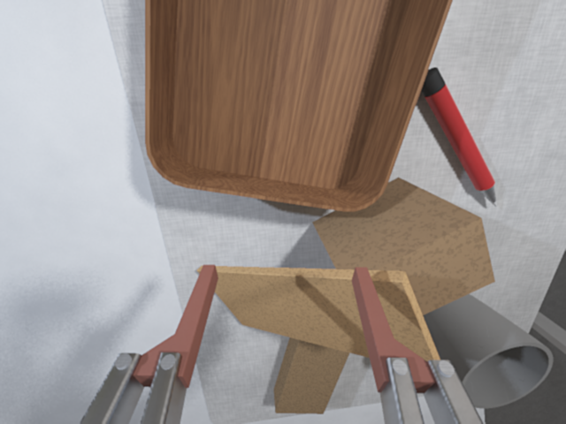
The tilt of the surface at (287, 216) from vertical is 90°.
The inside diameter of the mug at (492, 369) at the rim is 8.3 cm.
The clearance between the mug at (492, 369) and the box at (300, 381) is 4.9 cm.
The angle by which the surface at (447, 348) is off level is 84°.
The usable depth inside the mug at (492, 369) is 7.0 cm.
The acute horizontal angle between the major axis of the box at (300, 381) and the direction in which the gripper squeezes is 78°.
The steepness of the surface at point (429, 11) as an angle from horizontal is 90°.
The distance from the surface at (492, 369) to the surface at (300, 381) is 21.2 cm.
